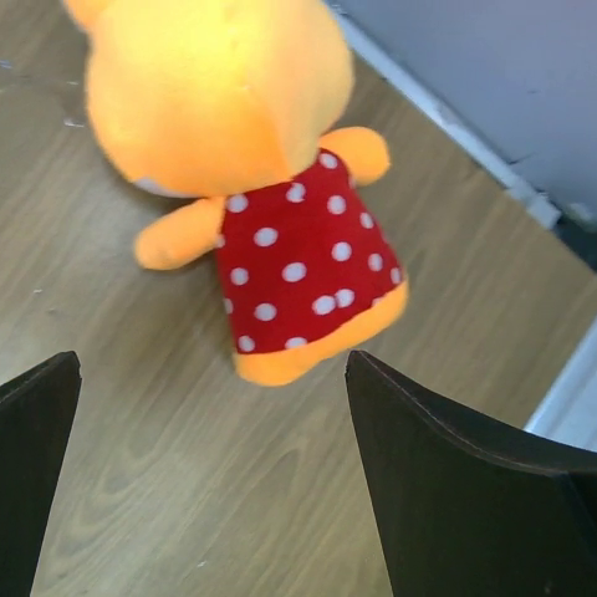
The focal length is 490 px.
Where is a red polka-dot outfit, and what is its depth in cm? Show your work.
Position in the image: (306, 261)
Endpoints: (224, 294), (372, 218)
Span in the image = sqrt((372 - 224)**2 + (294 - 218)**2) = 166 px
Physical span ~ 7.2 cm
Depth = focal length * physical span / span in the image = 490 * 7.2 / 166 = 21.3 cm
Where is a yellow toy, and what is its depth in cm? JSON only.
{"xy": [215, 96], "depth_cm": 17.7}
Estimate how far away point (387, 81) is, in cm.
27.5
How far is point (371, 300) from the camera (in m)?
0.21
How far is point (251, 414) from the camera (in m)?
0.27
